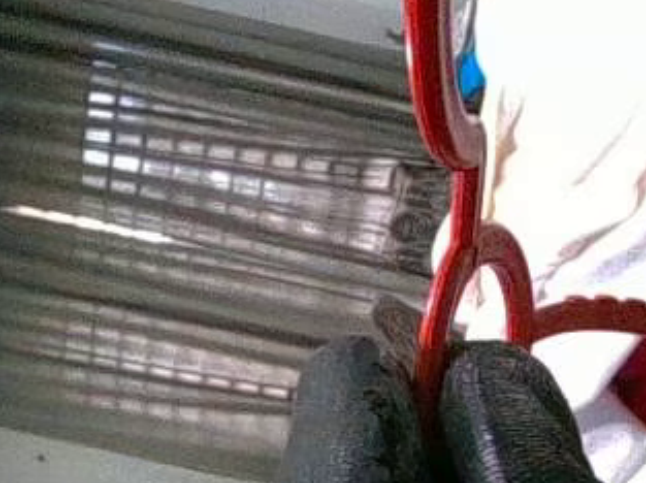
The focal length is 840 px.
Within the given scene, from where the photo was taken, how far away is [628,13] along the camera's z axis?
29.1 centimetres

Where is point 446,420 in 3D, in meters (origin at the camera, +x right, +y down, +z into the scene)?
(0.012, 0.017, 0.079)

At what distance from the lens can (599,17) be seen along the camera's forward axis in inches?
12.03

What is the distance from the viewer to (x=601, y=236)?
0.314m

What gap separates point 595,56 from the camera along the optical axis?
0.309m

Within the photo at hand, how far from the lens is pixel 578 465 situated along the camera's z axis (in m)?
0.068

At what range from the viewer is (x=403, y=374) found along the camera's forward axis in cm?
8.1

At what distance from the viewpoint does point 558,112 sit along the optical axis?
0.333 metres

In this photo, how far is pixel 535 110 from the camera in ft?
1.151

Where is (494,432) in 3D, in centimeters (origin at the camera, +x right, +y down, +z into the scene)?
(1.5, 1.7, 7.2)

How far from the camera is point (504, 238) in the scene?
9.8 cm
